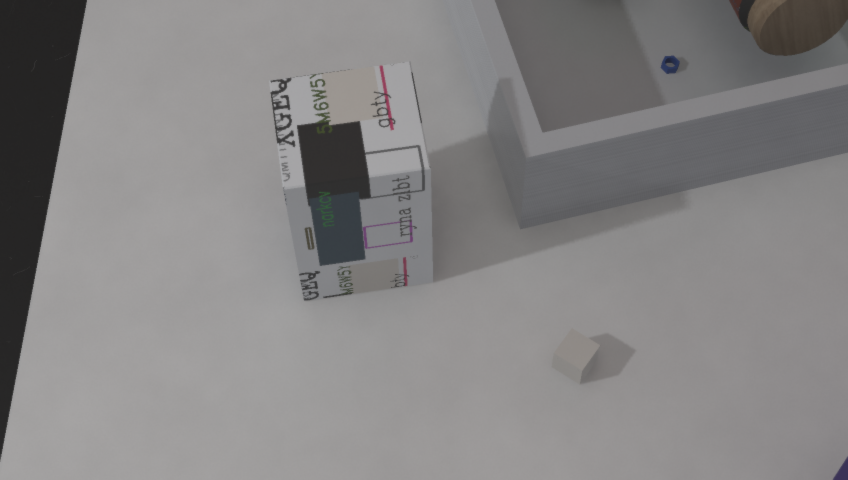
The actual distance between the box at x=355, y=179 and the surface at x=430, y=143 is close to 15.8 cm.
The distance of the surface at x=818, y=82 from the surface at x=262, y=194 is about 31.6 cm.
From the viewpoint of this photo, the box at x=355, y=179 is 71.0 cm away.
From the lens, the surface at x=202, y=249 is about 82.8 cm away.
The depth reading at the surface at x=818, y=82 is 78.7 cm.
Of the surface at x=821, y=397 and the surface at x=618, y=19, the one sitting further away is the surface at x=618, y=19.
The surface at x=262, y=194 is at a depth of 84.5 cm.
